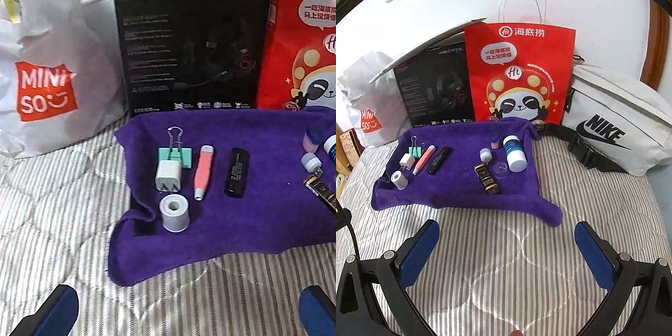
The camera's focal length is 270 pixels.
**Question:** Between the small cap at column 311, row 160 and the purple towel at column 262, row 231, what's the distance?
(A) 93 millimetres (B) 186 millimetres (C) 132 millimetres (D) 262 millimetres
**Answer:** C

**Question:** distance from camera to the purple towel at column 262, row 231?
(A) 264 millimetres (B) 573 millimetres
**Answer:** A

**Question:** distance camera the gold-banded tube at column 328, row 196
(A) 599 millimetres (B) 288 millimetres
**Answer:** B

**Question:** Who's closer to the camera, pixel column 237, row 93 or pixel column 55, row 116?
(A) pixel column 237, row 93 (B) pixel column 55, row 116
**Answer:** B

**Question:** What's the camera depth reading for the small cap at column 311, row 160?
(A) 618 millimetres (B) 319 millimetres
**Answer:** B

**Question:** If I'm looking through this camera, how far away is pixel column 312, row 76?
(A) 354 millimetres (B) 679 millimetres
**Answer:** A

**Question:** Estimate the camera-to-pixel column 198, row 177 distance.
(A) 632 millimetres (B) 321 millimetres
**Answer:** B

